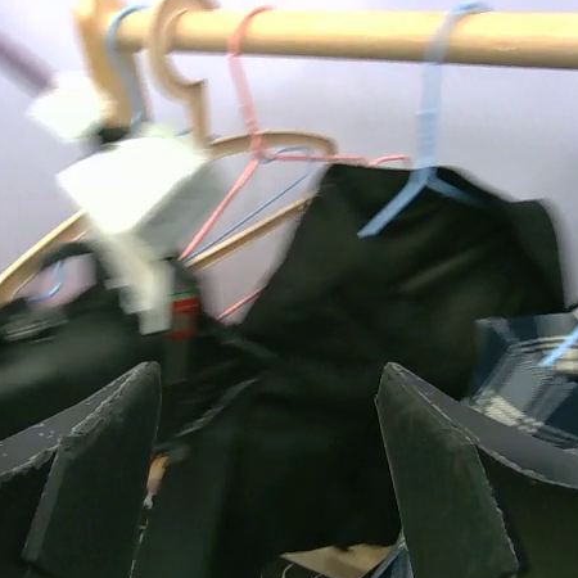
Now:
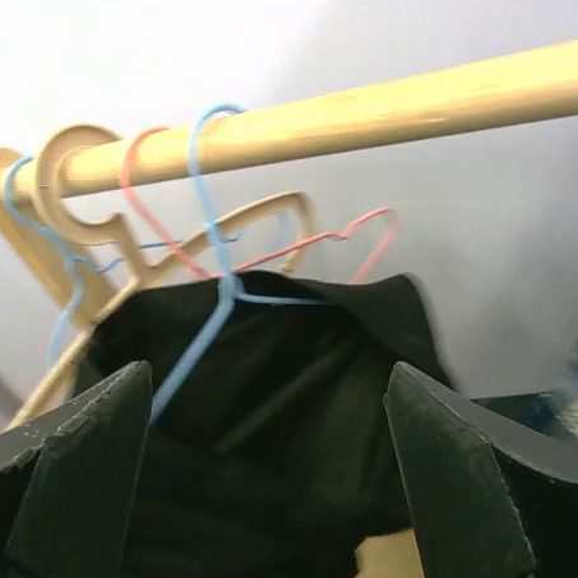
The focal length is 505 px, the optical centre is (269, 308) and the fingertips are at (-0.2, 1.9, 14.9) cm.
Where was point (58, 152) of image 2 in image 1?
[171, 8]
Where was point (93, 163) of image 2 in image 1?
[205, 26]
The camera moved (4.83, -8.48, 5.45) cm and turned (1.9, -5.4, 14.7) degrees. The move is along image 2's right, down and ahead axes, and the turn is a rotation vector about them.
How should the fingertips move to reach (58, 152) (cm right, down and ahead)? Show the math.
Same point in image 1: (171, 8)
Lens distortion: small
Without the rotation = (171, 8) rotated by (-1.9, 5.4, -14.7) degrees = (153, 63)
Disparity in x = 153 - 58 = 95 px
Pixels from centre = 153 - 269 = -116 px
Depth = (focal length · move right - pixels from centre · move ahead) / disparity = (505 · 4.83 - (-116) · 5.45) / 95 = (2439.15 - (-632.2)) / 95 = 3071.35 / 95 = 32.3 cm
Right of the camera ≈ -13.6 cm
Down from the camera ≈ -10.1 cm
From the fingertips = (right, down, depth) - fingertips = (-13.6, -10.1, 32.3) - (-0.2, 1.9, 14.9) = (-13.4, -12.0, 17.4) cm
Would the fingertips close on that exact spot? no
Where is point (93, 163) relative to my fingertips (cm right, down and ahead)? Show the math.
Same point in image 1: (205, 26)
Lens distortion: small
Without the rotation = (205, 26) rotated by (-1.9, 5.4, -14.7) degrees = (188, 70)
Disparity in x = 188 - 93 = 95 px
Pixels from centre = 188 - 269 = -81 px
Depth = (focal length · move right - pixels from centre · move ahead) / disparity = (505 · 4.83 - (-81) · 5.45) / 95 = (2439.15 - (-441.45)) / 95 = 2880.6 / 95 = 30.3 cm
Right of the camera ≈ -10.7 cm
Down from the camera ≈ -8.8 cm
From the fingertips = (right, down, depth) - fingertips = (-10.7, -8.8, 30.3) - (-0.2, 1.9, 14.9) = (-10.5, -10.7, 15.4) cm
Would the fingertips close on that exact spot? no
